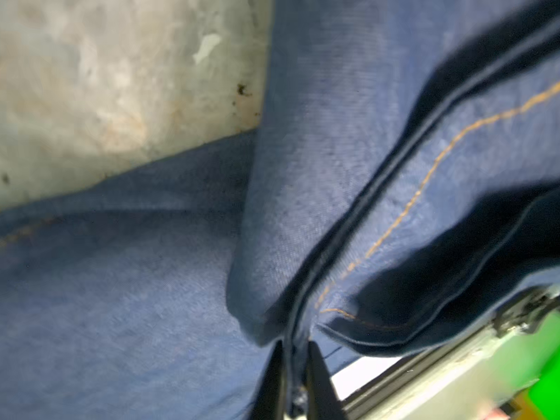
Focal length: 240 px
Q1. Is the gap between the camera and the surface at (177,320) smaller than 5 centimetres? Reply YES or NO.
A1. NO

Q2. distance from camera to the denim at (294,363)? [centimeters] Number only.
A2. 8.3

Q3. So how far is the surface at (342,218) from the denim at (294,363)? [centimeters] Number only.
A3. 5.2

Q4. What's the camera depth reading for the surface at (342,218)? [centimeters] Number only.
A4. 7.7

Q5. Tell me the distance from the camera to the surface at (194,90). [centimeters] Number only.
A5. 8.4

